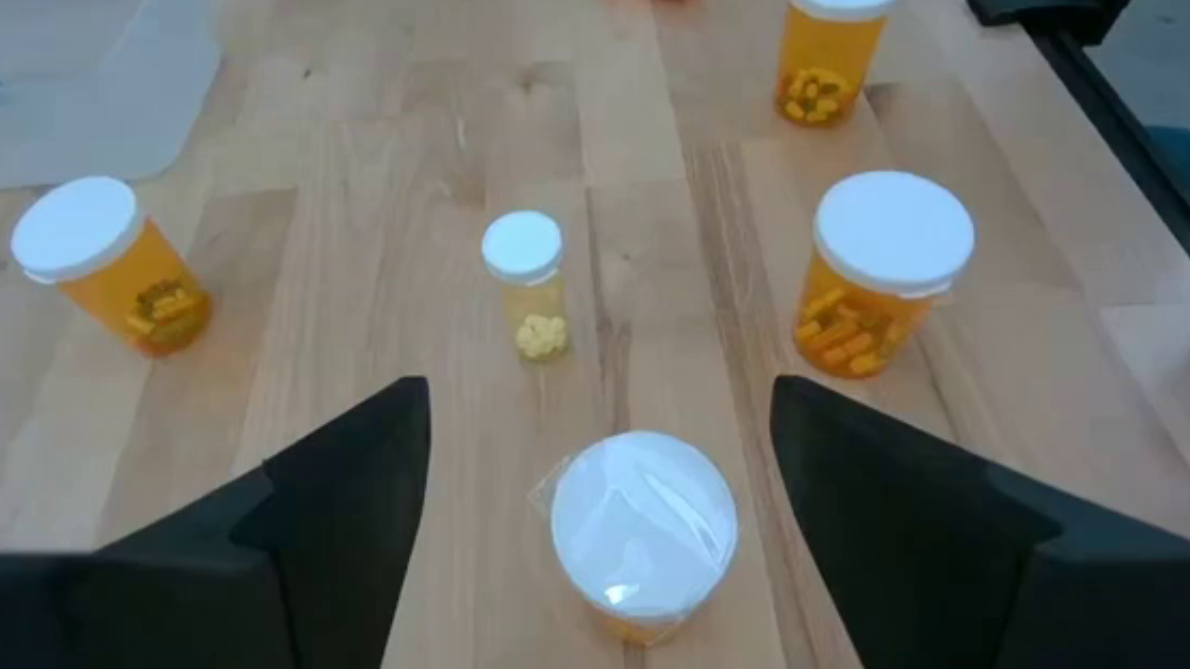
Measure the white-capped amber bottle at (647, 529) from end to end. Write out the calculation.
True size ≈ 4.5 cm
Opposite edges: (574, 456), (711, 593)
Apparent size = √((711 − 574)² + (593 − 456)²) = 194 px
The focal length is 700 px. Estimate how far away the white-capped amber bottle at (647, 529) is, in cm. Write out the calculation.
Distance = focal length × true size / apparent size = 700 × 4.5 / 194 = 16.2 cm
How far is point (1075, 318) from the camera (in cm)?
25.6
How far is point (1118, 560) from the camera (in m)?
0.052
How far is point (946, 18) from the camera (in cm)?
36.4
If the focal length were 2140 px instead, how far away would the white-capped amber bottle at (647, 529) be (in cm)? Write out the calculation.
Distance = focal length × true size / apparent size = 2140 × 4.5 / 194 = 49.6 cm
